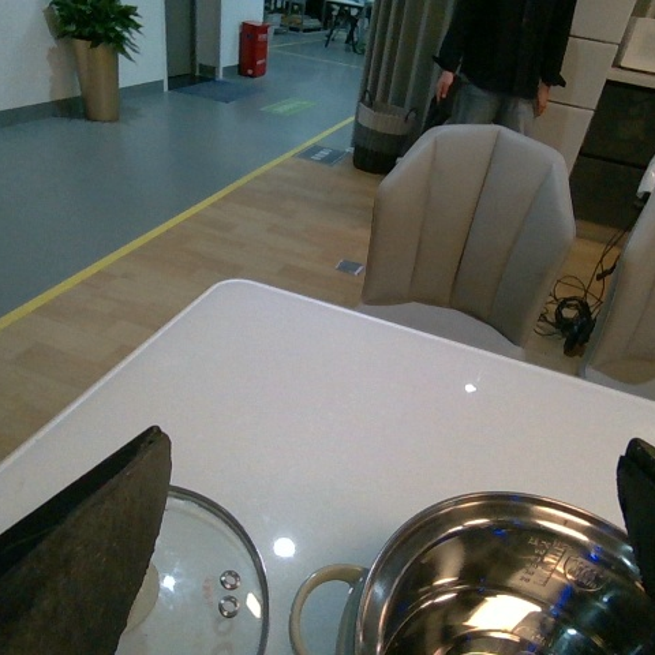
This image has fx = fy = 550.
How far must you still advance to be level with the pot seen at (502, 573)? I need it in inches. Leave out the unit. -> 6.5
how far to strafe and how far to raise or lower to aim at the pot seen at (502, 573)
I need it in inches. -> 4.1 right, 10.3 down
